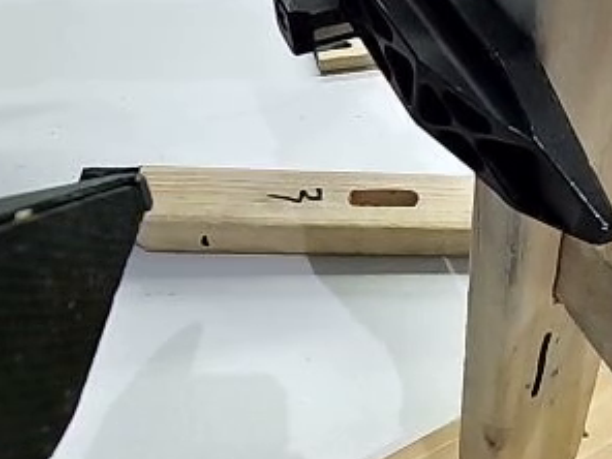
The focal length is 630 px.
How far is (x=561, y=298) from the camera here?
0.145 m

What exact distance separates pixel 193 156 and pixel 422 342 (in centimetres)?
15.7

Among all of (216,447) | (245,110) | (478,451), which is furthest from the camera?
(245,110)

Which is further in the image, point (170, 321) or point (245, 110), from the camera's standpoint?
point (245, 110)

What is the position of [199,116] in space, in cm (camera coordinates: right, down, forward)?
(-5.8, -6.3, 36.3)

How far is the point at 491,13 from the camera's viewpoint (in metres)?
0.104

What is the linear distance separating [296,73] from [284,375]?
190mm

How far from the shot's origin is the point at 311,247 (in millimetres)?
295

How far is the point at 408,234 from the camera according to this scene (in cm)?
28.3

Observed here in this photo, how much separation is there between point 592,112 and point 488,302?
6.0cm

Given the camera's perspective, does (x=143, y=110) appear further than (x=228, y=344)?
Yes

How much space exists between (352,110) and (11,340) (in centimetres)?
29.8

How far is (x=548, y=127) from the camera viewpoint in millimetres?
95

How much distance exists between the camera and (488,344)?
16.2cm

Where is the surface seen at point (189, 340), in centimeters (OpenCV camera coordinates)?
(-4.6, 4.5, 28.1)

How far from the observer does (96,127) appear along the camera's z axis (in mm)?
362

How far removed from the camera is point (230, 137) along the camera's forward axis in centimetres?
35.1

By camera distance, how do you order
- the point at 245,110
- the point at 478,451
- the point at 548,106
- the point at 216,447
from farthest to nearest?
the point at 245,110 > the point at 216,447 > the point at 478,451 > the point at 548,106

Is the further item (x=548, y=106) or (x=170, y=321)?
(x=170, y=321)

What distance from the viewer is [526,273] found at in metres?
0.139

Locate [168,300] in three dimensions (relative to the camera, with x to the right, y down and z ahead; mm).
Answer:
(-57, 30, 293)

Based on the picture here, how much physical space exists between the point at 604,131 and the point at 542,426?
0.341ft

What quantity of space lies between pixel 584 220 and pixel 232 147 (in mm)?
269
